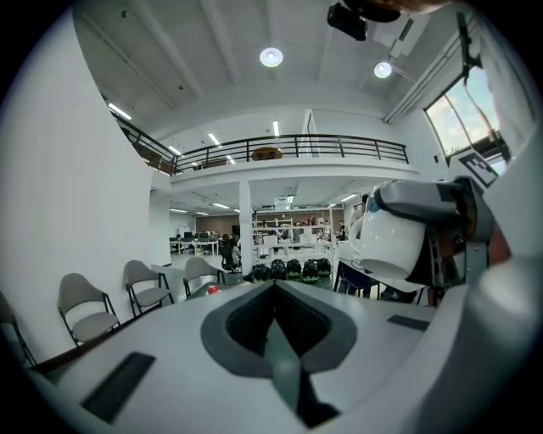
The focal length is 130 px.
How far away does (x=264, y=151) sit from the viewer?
11.191 feet

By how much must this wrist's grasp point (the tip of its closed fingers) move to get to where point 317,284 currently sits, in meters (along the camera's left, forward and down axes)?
(-0.909, 2.217, 1.298)

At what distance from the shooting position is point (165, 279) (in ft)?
4.133

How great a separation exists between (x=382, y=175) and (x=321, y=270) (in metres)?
2.990

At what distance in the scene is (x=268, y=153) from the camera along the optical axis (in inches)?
134.97

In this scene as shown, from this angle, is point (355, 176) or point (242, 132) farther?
point (242, 132)

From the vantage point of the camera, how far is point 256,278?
232.9cm

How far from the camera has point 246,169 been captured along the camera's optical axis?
304.4 cm

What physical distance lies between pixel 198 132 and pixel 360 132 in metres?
6.792

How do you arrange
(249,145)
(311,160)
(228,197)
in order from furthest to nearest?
(228,197) > (249,145) > (311,160)

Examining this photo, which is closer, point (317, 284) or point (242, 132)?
point (317, 284)

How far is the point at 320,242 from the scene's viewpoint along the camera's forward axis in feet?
9.712

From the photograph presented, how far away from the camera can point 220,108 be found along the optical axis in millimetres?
3404

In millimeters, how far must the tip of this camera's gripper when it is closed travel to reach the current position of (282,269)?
2461

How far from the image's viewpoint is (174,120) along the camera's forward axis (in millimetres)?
3551

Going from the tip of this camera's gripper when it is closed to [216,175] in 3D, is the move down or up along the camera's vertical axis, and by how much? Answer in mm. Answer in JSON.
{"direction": "up", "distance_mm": 1183}

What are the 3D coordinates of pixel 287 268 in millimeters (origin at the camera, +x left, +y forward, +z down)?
(-333, 2715, 1131)

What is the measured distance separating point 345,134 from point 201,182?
15.102 ft

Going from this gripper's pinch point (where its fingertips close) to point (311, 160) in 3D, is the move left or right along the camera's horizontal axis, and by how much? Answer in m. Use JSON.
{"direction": "right", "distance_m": 0.949}

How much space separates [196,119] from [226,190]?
2.911 metres

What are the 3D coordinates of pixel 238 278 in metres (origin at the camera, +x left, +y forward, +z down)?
(0.770, 2.749, 1.416)

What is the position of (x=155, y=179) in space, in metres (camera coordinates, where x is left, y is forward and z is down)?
(3.255, 2.774, -1.071)

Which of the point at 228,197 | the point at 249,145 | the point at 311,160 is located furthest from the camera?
the point at 228,197

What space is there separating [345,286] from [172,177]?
5.323 metres

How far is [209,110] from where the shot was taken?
11.268 feet

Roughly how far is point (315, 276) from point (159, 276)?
259.4 centimetres
